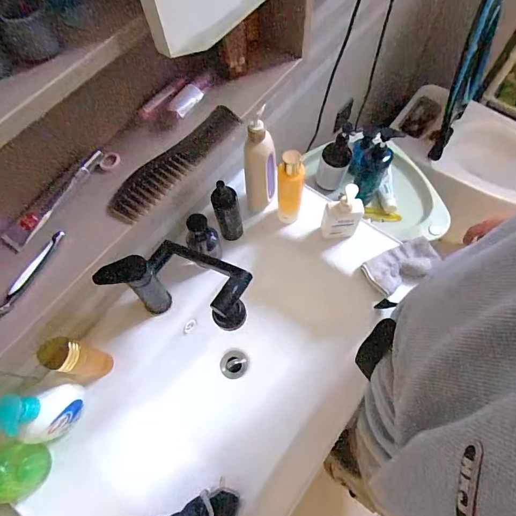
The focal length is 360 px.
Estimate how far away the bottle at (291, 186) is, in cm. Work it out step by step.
Opposite edges: (291, 149), (291, 223)
Physical size ~ 14.0 cm
Apparent size = 223 - 149 = 74 px
Distance from the camera = focal length * physical size / apparent size = 360 * 14.0 / 74 = 68.1 cm
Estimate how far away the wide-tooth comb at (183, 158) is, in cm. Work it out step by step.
Opposite edges: (114, 216), (229, 109)
Physical size ~ 18.8 cm
Apparent size = sqrt((229 - 114)**2 + (216 - 109)**2) = 157 px
Distance from the camera = focal length * physical size / apparent size = 360 * 18.8 / 157 = 43.1 cm
